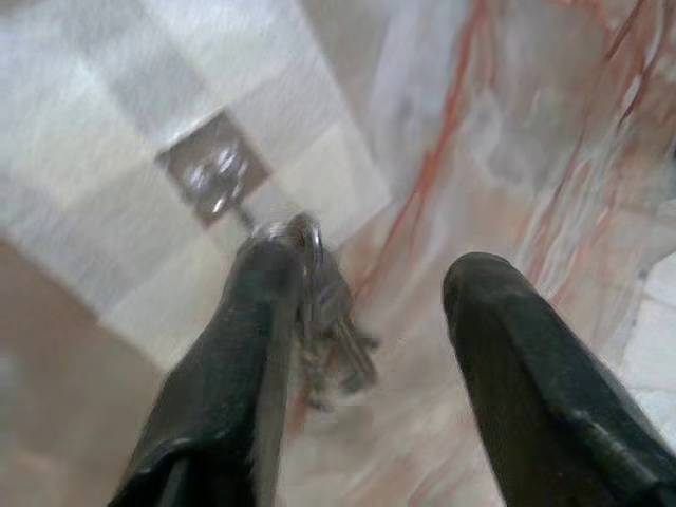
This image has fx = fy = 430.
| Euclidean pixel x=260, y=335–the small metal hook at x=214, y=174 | 0.065 metres |
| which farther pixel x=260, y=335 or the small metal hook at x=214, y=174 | The small metal hook at x=214, y=174 |
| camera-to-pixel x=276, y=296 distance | 0.082 metres |
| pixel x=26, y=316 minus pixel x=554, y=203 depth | -0.195 metres |
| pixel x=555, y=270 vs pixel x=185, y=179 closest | Pixel x=185, y=179 |
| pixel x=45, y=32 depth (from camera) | 0.081 metres |
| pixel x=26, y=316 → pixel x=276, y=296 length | 0.061 metres |
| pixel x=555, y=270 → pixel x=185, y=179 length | 0.333 metres |
